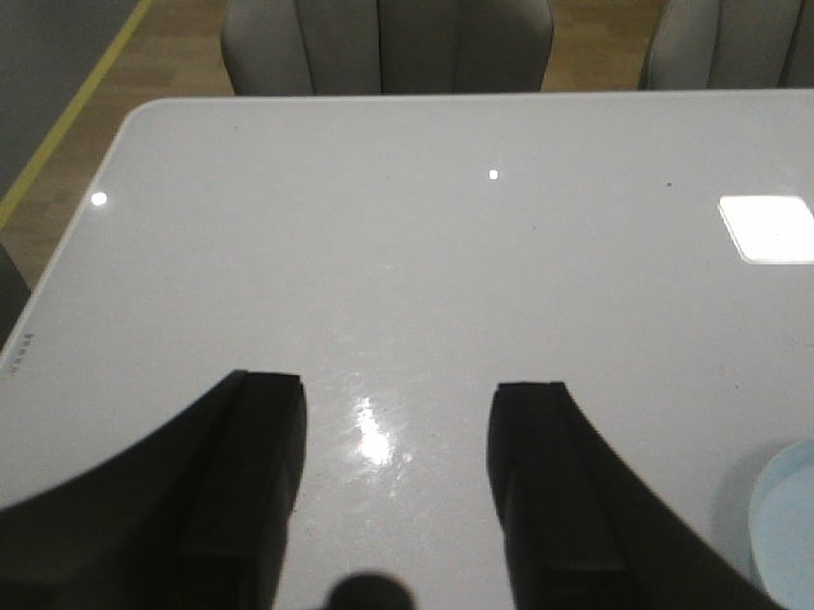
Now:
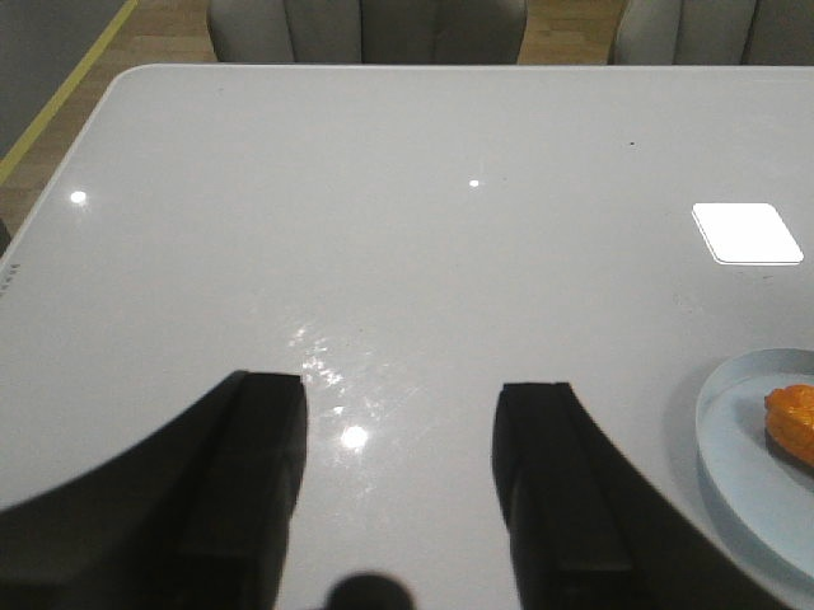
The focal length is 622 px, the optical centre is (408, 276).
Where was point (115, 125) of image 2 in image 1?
[125, 169]
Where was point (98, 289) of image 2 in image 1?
[108, 361]
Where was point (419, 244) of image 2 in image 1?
[442, 305]
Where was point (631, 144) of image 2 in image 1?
[667, 184]
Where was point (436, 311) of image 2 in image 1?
[462, 386]
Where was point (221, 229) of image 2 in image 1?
[235, 289]
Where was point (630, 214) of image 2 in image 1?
[668, 267]
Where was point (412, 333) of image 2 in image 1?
[437, 412]
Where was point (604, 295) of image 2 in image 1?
[643, 366]
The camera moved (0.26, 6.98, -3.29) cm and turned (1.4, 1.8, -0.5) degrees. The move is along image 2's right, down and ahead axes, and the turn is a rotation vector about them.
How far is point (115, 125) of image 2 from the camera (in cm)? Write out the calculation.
Same point in image 1: (125, 169)
Lens distortion: small
With the camera's turn undone = (125, 169) rotated by (-1.4, -1.8, 0.5) degrees = (103, 181)
Disparity in y = 181 - 125 = 56 px
Pixels from centre = 181 - 276 = -95 px
Depth = (focal length × move down - pixels from centre × move ahead) / disparity = (622 × 6.98 - (-95) × (-3.29)) / 56 = (4341.56 - 312.55) / 56 = 4029.01 / 56 = 71.9 cm
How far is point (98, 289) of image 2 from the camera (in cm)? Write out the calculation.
Same point in image 1: (108, 361)
Lens distortion: small
With the camera's turn undone = (108, 361) rotated by (-1.4, -1.8, 0.5) degrees = (82, 375)
Disparity in y = 375 - 289 = 86 px
Pixels from centre = 375 - 276 = 99 px
Depth = (focal length × move down - pixels from centre × move ahead) / disparity = (622 × 6.98 - 99 × (-3.29)) / 86 = (4341.56 - (-325.71)) / 86 = 4667.27 / 86 = 54.3 cm
